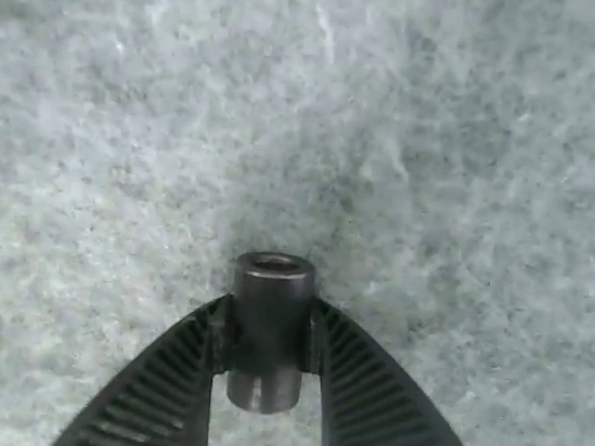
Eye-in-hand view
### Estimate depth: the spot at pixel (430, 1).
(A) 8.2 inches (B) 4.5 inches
B

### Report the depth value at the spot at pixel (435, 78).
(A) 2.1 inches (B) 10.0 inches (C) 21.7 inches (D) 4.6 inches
D

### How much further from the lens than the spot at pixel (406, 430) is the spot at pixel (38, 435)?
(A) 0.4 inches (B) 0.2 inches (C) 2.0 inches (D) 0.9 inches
C

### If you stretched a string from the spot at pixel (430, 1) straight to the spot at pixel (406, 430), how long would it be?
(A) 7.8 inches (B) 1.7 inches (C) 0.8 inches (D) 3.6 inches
D

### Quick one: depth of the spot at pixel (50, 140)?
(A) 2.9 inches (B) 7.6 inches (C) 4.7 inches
C

